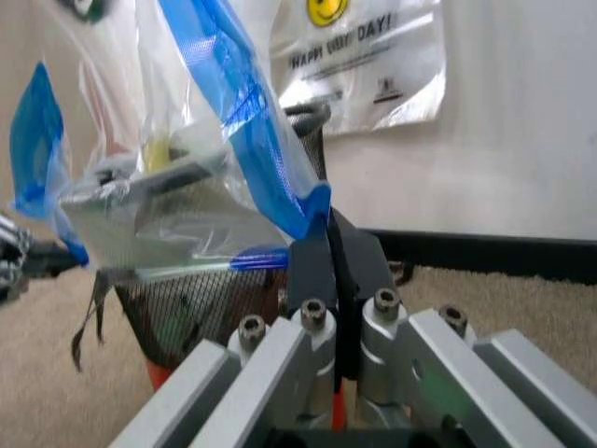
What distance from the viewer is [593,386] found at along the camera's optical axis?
0.985 feet

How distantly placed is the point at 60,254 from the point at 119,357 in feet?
0.86

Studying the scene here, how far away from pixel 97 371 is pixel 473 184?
670mm

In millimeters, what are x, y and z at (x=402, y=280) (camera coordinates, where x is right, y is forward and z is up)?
(184, 513, -69)

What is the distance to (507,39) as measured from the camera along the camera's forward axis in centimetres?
37.7

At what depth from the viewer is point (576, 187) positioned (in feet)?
1.24

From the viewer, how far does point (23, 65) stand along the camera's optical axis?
5.553 feet

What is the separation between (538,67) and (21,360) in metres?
0.97

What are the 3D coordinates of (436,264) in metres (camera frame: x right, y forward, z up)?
(0.242, 0.514, -0.049)

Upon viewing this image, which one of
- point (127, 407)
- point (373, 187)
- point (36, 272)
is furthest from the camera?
point (373, 187)

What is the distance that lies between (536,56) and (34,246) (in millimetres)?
620

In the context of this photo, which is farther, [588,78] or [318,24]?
[318,24]

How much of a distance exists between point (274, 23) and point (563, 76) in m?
0.41

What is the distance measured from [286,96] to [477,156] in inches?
12.75

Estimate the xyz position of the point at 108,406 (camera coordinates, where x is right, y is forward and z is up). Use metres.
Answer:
(-0.284, 0.462, -0.207)

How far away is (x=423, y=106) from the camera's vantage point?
15.73 inches

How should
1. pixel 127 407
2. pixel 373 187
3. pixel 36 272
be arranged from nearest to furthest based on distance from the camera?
pixel 36 272, pixel 127 407, pixel 373 187

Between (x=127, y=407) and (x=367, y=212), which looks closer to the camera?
(x=127, y=407)

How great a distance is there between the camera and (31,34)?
171.2 cm

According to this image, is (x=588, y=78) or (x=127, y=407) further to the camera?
(x=127, y=407)

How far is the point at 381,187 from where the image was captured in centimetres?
53.4

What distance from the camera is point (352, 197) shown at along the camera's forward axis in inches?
22.62

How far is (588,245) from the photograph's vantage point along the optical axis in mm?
387
